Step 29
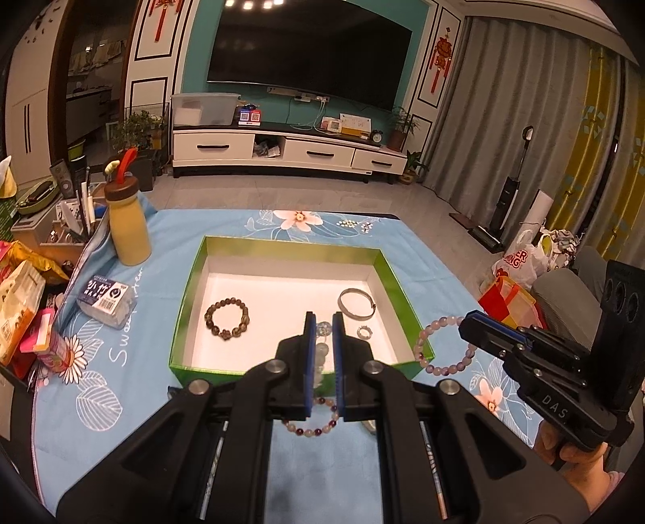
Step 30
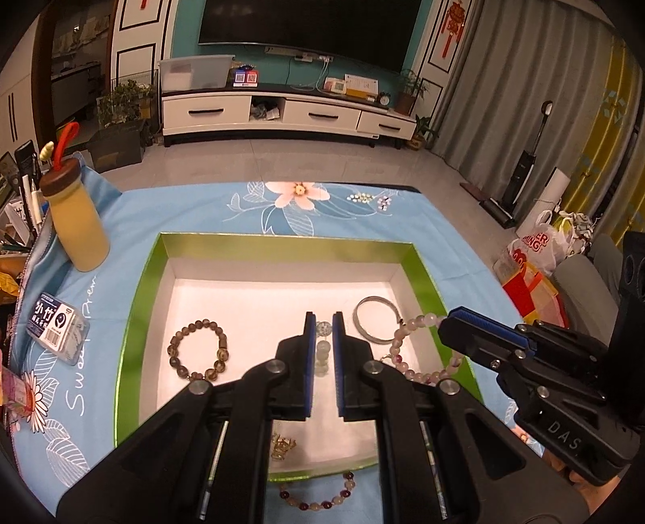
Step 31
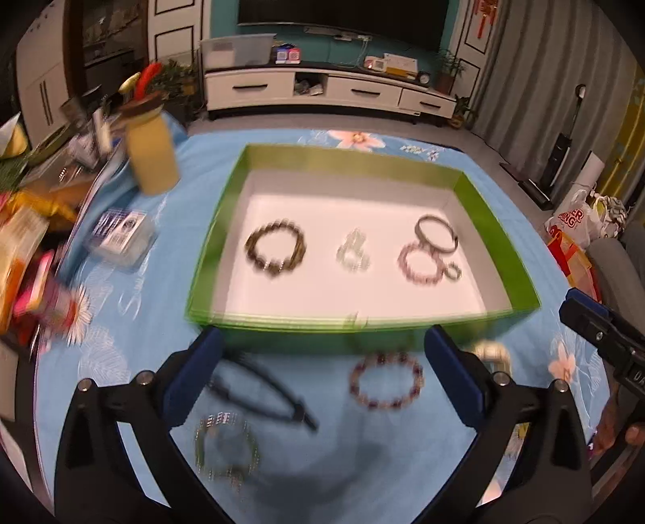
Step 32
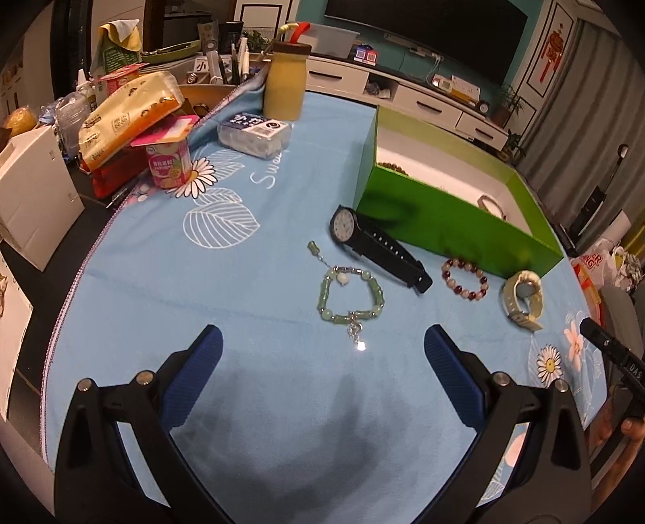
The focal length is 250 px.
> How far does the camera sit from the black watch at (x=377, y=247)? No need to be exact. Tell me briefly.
Approximately 0.2 meters.
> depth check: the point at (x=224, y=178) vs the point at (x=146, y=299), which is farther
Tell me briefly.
The point at (x=224, y=178).
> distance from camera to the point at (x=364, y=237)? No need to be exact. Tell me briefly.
Depth: 0.2 meters.
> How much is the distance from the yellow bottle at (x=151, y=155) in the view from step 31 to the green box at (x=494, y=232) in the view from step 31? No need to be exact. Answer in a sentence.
It's about 0.4 meters.
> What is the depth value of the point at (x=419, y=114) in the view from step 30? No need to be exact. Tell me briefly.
2.1 meters or so.
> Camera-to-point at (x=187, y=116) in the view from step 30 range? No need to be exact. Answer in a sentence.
It's about 1.2 meters away.
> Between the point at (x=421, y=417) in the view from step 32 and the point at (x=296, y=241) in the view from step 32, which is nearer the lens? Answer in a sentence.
The point at (x=421, y=417) in the view from step 32 sits closer.
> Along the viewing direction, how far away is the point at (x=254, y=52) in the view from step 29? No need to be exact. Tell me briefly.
Close to 1.4 meters.
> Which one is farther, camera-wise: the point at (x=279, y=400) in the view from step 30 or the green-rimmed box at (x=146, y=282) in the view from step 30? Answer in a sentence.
The green-rimmed box at (x=146, y=282) in the view from step 30 is deeper.
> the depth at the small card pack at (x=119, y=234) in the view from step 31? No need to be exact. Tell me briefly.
0.2 meters.
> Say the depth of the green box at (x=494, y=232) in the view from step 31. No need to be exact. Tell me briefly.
0.2 meters.
